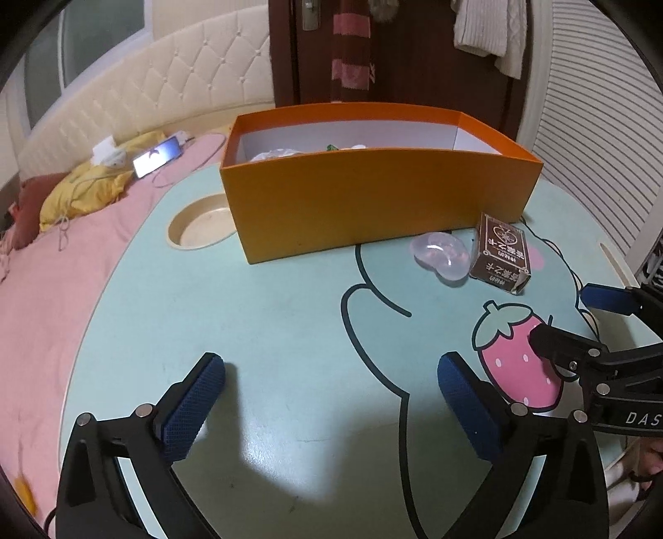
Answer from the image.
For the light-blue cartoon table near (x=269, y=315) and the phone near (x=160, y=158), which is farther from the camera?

phone

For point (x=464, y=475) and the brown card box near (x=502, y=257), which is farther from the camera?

brown card box near (x=502, y=257)

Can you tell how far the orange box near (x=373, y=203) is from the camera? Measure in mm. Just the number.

144

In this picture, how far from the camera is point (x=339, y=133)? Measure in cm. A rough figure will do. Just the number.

22

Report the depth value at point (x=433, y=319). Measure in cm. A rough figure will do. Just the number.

13

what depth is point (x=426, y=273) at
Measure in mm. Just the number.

151

